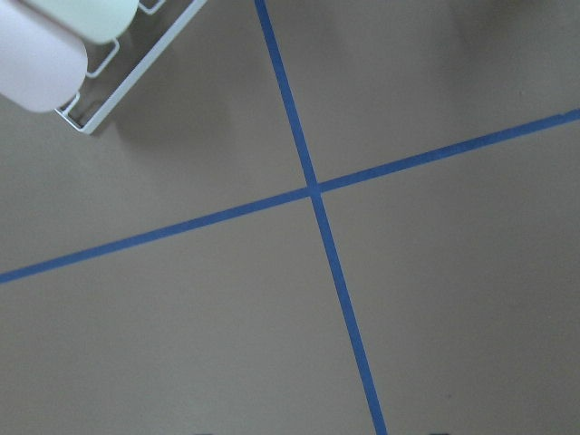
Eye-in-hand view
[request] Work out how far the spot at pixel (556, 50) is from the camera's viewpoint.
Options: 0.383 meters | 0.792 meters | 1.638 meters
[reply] 0.383 meters
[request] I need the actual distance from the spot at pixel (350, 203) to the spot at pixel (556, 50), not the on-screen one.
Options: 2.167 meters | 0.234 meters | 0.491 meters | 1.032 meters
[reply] 0.234 meters
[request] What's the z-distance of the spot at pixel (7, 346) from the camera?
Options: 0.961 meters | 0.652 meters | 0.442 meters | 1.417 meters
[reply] 0.442 meters
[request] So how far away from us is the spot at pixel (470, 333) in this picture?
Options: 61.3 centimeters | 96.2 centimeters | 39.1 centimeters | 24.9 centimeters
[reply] 39.1 centimeters
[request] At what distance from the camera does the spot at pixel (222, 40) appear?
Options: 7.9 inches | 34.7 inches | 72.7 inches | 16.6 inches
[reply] 16.6 inches
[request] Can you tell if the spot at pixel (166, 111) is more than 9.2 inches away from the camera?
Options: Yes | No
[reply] Yes
